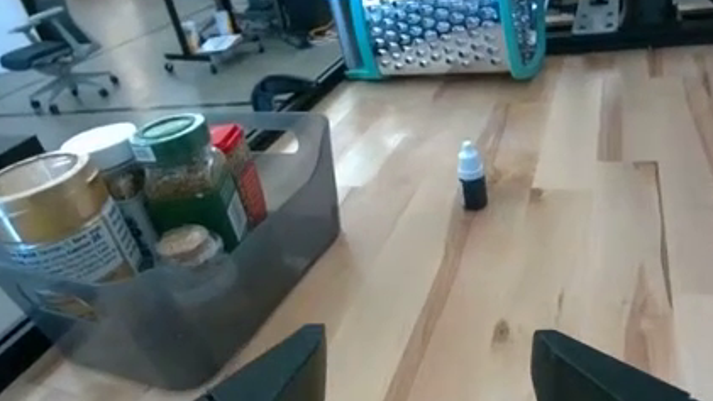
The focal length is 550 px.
1. Would pushing the small bottle at pixel (471,170) away from the white cap at pixel (99,141) send it rightward in this image?
[A] yes
[B] no
A
2. If the small bottle at pixel (471,170) must end up exactly halfway across the photo, which way does it travel, left or right?
[A] left
[B] right
A
3. Suppose the grey bin at pixel (166,324) gets bumped rightward in the photo. Does that move it toward the centre?
[A] no
[B] yes
B
